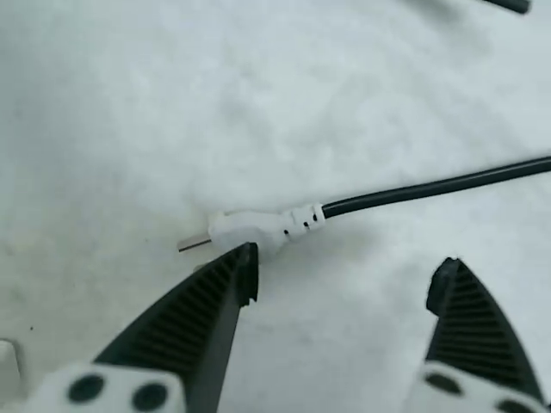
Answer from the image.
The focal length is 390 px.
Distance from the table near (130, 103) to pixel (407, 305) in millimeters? 132
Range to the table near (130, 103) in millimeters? 129
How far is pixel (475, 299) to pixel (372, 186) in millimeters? 51
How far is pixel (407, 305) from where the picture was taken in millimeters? 162
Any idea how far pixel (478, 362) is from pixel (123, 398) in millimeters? 70
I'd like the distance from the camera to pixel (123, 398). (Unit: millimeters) 71
